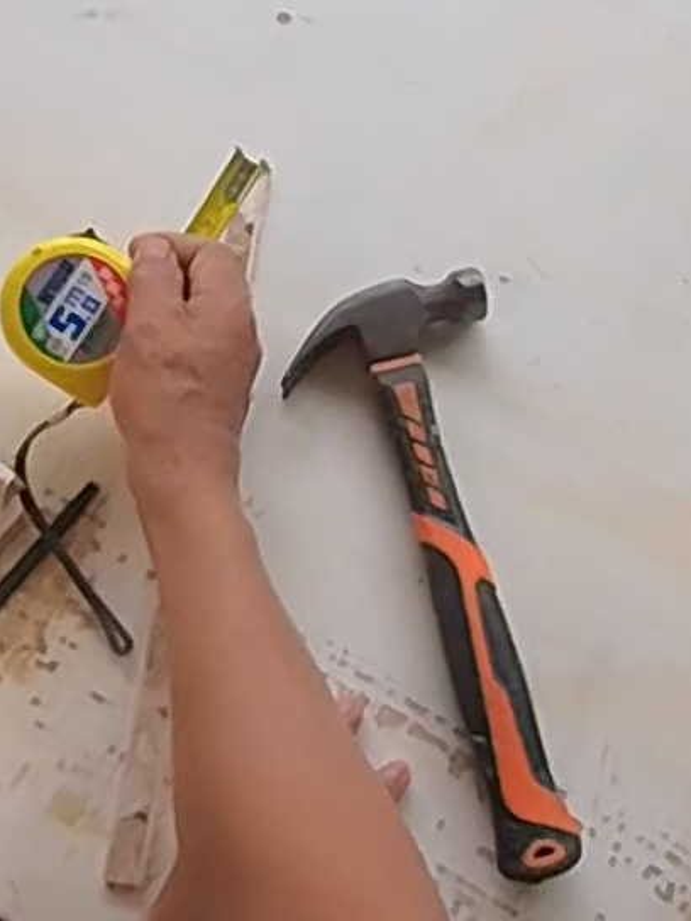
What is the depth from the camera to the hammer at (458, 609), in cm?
51.9
